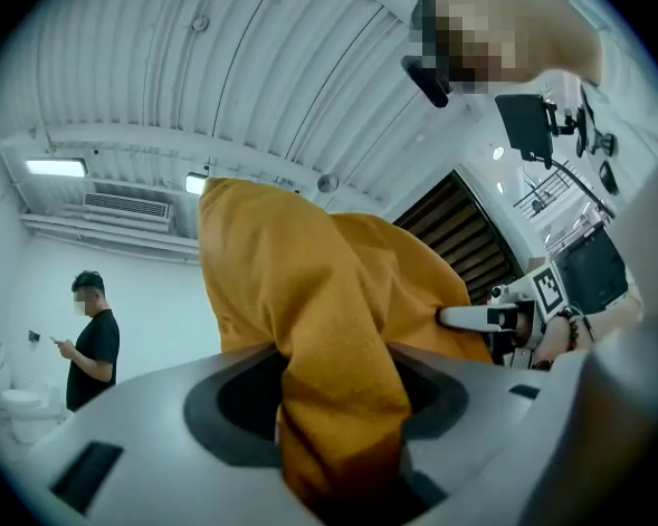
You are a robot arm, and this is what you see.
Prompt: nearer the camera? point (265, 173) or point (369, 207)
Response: point (265, 173)

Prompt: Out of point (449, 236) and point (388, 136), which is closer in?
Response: point (388, 136)

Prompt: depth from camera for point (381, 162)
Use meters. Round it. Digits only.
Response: 1.7

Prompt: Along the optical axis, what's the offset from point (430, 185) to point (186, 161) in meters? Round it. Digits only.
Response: -0.6

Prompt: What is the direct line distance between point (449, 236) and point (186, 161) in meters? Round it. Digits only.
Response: 3.6

